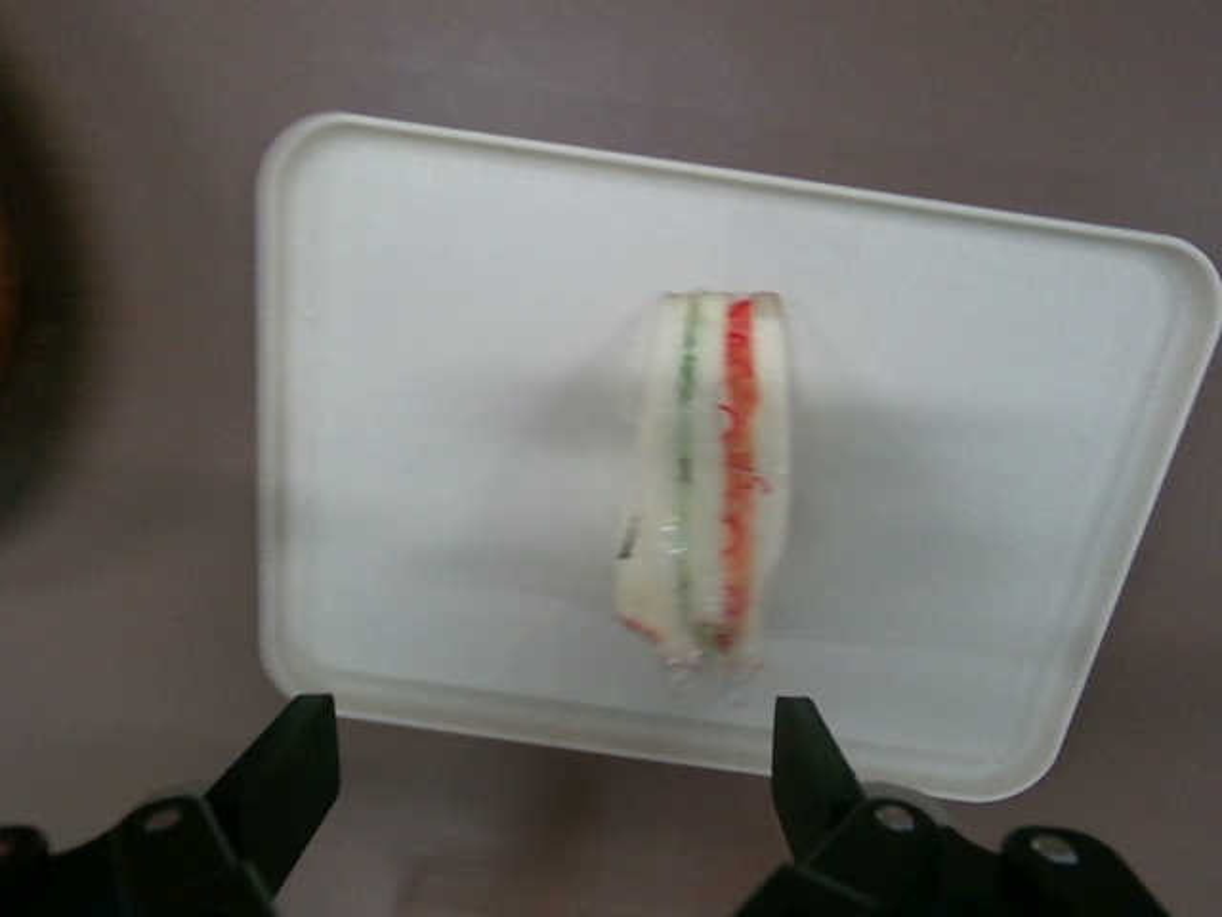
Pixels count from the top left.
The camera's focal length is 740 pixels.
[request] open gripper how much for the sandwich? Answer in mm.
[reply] 55
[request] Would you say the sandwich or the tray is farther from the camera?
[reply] tray
